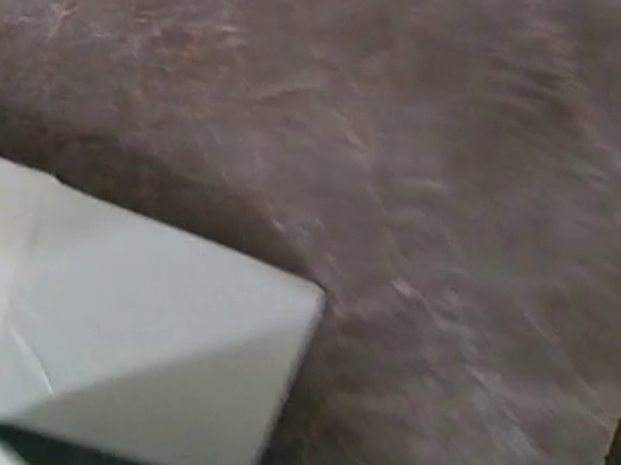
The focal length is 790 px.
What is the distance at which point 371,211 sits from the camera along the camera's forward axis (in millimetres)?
124

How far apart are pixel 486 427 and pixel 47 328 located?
0.222 feet

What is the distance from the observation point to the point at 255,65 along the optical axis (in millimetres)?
123

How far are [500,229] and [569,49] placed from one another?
0.027 meters

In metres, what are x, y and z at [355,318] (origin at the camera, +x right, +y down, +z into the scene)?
(0.007, 0.013, 0.128)

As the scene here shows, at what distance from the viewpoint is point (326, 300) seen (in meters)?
0.128

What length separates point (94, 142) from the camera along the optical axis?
13.1cm

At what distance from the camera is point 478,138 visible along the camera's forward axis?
4.65 inches

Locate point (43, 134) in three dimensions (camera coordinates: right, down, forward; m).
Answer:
(-0.047, -0.017, 0.133)

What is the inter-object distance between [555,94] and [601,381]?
42mm

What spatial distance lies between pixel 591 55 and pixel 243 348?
0.218ft

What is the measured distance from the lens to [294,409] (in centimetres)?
13.3

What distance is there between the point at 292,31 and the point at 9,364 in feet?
0.217

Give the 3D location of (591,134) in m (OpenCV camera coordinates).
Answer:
(0.039, -0.014, 0.115)

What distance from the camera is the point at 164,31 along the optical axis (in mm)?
125

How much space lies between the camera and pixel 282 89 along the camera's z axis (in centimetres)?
12.3

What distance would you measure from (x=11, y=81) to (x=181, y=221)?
40 mm

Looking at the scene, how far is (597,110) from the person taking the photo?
0.114 meters
